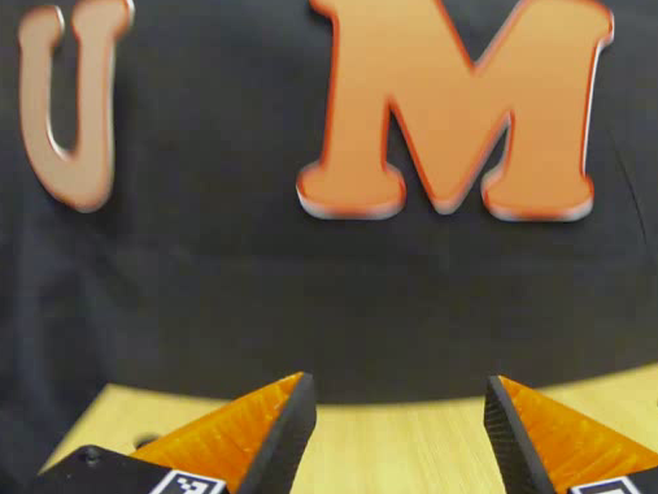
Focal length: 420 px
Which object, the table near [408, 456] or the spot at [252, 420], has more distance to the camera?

the table near [408, 456]

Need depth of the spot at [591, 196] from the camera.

47.1 centimetres

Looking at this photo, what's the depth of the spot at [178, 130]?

46.1 centimetres

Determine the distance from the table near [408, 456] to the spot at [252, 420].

53.3 centimetres

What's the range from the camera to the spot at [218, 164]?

47.9 centimetres

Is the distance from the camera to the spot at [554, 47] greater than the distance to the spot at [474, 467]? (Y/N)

N

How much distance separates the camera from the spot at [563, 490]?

6.6 centimetres

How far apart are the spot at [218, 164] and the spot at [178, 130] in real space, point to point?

7.0 centimetres

